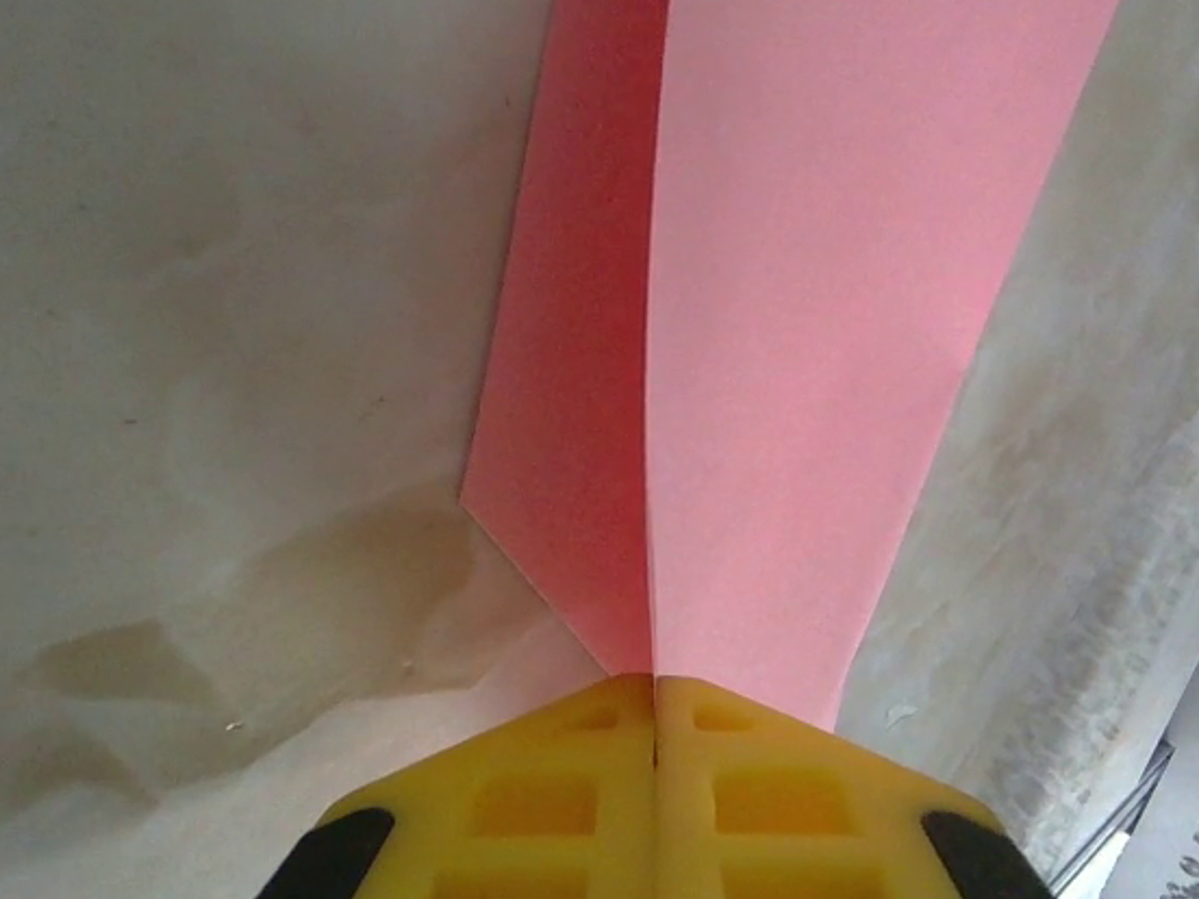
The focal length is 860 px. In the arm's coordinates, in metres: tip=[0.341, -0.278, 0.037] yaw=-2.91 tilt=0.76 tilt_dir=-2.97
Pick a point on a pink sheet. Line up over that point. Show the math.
Pink sheet: pixel (882, 44)
Going straight down, the gripper lands at: (550, 632)
Error right in the image ≈ 0.052 m
Error up in the image ≈ 0.065 m
Image right, in the arm's axes = (cos(yaw), sin(yaw)) = (cos(-2.91), sin(-2.91)) = (-0.973, -0.230)
Image up, in the arm's axes = (-sin(yaw), cos(yaw)) = (0.230, -0.973)
Move = error right * image right + error up * image up = 0.052 * (-0.973, -0.230) + 0.065 * (0.230, -0.973) = (-0.036, -0.075) m
Target = tip + move = (0.341, -0.278) + (-0.036, -0.075) = (0.305, -0.353) m
Length of the move = sqrt((-0.036)^2 + (-0.075)^2) = 0.083 m
Already lined up (within 0.02 m)? 0.083 >= 0.02, so no
